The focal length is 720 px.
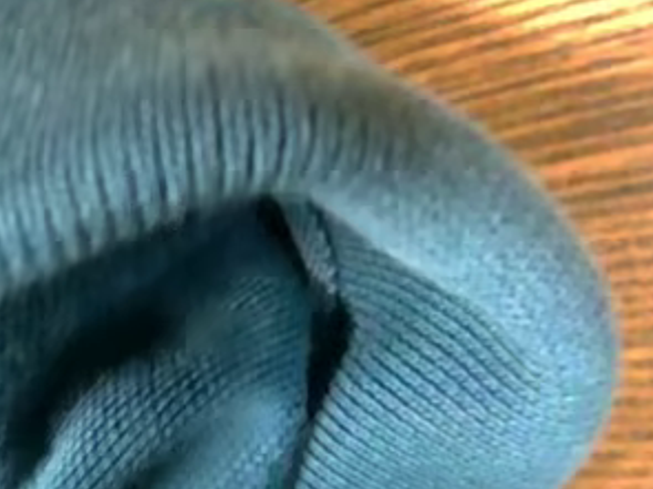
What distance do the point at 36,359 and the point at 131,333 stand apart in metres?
0.011

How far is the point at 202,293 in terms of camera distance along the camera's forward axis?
0.248 ft

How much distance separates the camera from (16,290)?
0.069 m

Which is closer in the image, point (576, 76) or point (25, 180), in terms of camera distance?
point (25, 180)

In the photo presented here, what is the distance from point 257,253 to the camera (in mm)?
77

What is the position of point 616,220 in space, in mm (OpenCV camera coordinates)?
(32, -3, 89)

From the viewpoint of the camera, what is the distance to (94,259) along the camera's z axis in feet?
0.237

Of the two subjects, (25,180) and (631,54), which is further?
(631,54)

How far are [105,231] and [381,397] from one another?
1.28 inches

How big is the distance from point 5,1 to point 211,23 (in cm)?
2.2

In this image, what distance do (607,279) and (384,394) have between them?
3.2 cm

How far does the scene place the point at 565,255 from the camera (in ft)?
0.249

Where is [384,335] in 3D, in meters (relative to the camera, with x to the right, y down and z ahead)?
(0.006, 0.009, 0.075)

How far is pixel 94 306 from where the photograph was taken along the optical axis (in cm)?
7.4

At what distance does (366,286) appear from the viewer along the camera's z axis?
76 millimetres

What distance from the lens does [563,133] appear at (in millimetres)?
89

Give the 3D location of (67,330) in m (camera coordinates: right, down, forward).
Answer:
(-0.027, 0.009, 0.073)

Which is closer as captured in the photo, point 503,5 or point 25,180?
point 25,180

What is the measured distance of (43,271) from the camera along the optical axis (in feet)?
0.221
